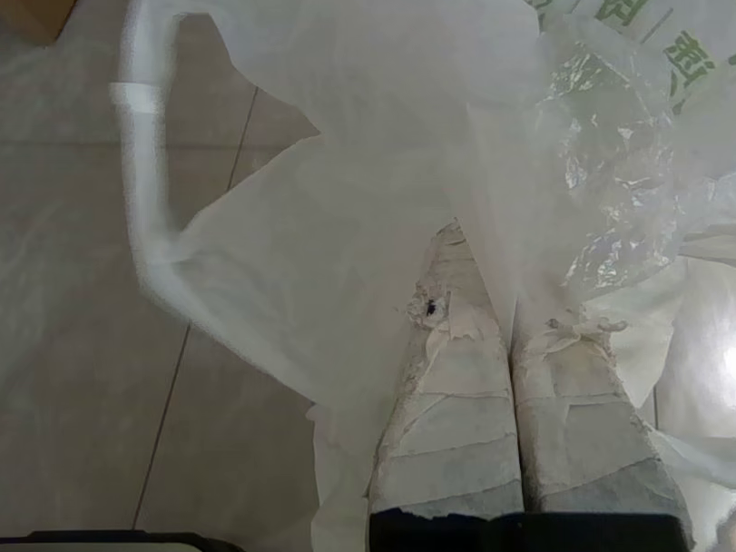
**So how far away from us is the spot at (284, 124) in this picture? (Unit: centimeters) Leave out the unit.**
94.6

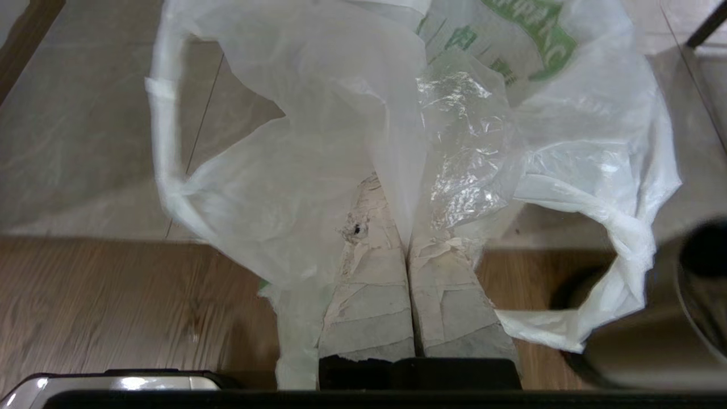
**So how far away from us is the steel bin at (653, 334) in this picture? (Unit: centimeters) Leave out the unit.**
43.6

